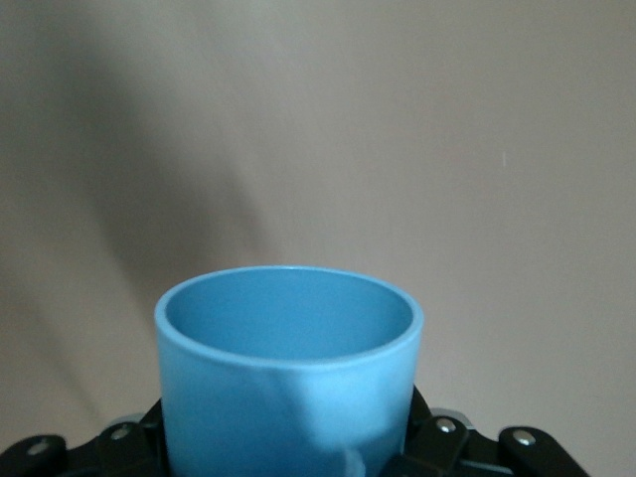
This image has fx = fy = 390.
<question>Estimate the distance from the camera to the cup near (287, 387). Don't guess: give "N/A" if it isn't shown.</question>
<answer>8.2 cm</answer>
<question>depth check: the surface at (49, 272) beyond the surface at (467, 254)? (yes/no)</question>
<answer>No</answer>
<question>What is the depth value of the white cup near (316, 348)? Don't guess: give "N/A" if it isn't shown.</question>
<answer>N/A</answer>
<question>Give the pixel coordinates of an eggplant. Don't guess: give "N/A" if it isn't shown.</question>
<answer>N/A</answer>
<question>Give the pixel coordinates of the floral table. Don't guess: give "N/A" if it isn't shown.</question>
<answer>N/A</answer>
